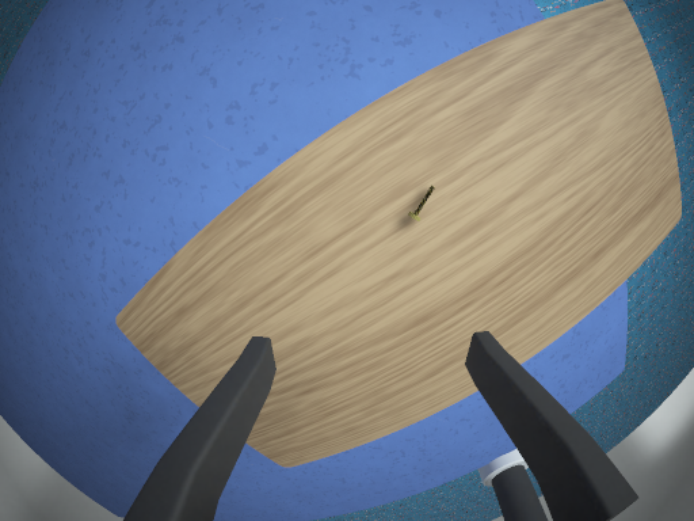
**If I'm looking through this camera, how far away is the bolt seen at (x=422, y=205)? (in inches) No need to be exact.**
8 in

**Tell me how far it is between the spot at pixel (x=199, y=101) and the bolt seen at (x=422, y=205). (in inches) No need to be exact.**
7 in

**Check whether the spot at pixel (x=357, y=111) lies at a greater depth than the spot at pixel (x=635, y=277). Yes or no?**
No

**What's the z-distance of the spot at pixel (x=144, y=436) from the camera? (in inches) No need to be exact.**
13 in

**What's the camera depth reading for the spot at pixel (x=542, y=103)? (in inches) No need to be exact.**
7 in

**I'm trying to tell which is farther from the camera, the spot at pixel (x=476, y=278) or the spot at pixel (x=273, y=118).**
The spot at pixel (x=476, y=278)

